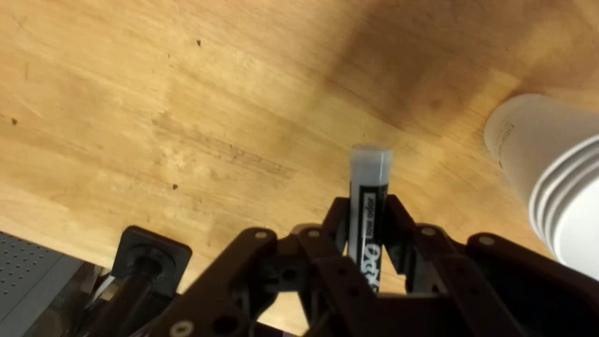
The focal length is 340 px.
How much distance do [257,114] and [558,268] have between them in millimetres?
245

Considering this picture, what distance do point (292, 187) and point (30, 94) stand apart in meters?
0.250

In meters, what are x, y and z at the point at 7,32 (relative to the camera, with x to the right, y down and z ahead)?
(-0.241, -0.113, 0.282)

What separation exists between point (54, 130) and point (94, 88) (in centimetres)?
6.6

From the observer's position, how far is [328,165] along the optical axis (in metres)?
0.325

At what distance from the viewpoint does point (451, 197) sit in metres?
0.334

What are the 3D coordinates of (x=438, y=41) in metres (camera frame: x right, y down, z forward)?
(0.106, -0.099, 0.265)

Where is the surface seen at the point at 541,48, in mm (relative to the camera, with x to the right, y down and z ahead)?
(184, -93, 264)

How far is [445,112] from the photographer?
0.962 feet

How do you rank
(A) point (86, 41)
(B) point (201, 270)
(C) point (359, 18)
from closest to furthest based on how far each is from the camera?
(C) point (359, 18)
(A) point (86, 41)
(B) point (201, 270)

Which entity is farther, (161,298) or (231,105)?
(161,298)

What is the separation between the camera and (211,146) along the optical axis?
0.322m

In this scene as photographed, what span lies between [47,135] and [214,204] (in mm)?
169

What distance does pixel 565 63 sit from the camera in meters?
0.268

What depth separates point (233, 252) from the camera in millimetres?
113

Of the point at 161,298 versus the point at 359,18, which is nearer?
the point at 359,18

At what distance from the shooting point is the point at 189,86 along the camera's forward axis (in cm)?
29.5

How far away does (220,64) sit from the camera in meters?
0.284

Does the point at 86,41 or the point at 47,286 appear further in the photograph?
the point at 47,286

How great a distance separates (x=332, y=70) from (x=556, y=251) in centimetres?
19.4

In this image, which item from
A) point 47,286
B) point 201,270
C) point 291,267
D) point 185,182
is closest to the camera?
point 291,267

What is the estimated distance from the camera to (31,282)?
94.8 cm

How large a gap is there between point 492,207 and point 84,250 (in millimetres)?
447
